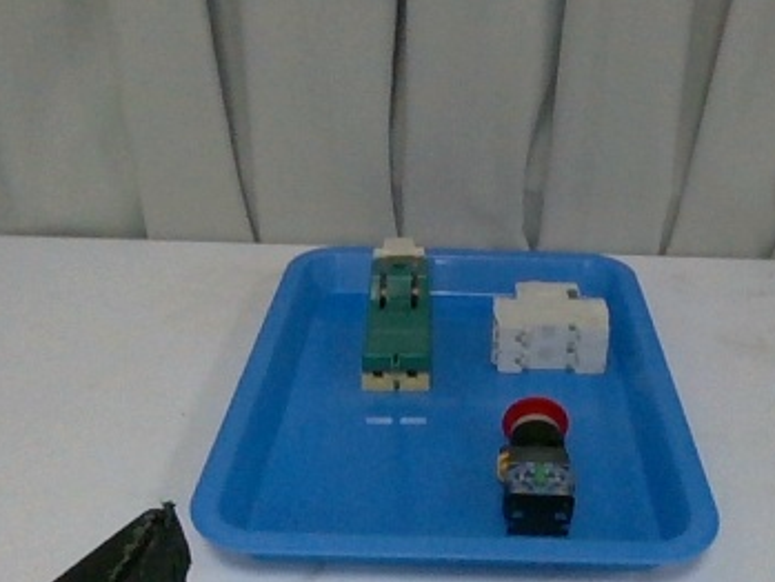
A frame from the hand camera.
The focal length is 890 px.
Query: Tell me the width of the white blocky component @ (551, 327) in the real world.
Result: 7.4 cm
